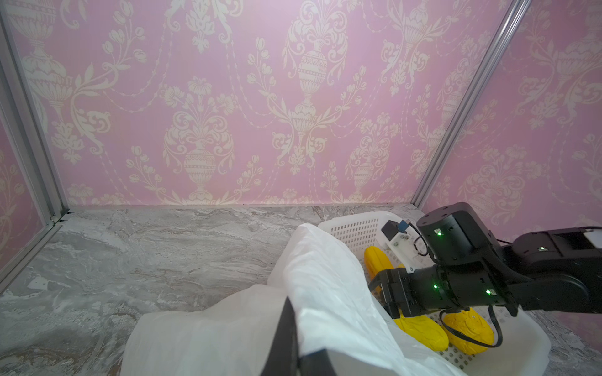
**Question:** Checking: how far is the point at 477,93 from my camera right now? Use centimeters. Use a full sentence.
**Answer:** Along the camera's viewing axis, the point at 477,93 is 74 cm out.

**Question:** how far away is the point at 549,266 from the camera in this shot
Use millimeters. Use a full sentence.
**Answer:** The point at 549,266 appears at a camera distance of 224 mm.

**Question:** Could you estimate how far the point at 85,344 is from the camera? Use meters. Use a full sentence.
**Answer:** In camera coordinates, the point at 85,344 has a depth of 0.30 m.

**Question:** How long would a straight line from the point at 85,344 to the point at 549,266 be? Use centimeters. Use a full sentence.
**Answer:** The point at 85,344 and the point at 549,266 sit about 59 cm from each other.

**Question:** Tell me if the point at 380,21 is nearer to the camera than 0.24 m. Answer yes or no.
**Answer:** no

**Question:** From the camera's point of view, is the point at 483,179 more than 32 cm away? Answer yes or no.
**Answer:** yes

